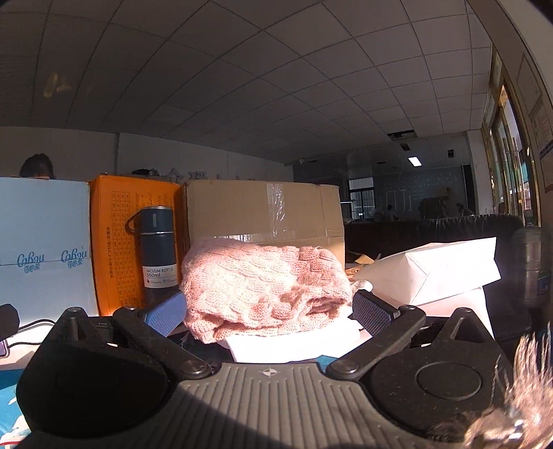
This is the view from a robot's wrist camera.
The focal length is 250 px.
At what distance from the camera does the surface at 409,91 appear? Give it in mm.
Approximately 2708 mm
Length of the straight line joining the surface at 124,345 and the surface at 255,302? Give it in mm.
Approximately 211 mm
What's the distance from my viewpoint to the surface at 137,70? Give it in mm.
Approximately 2080 mm
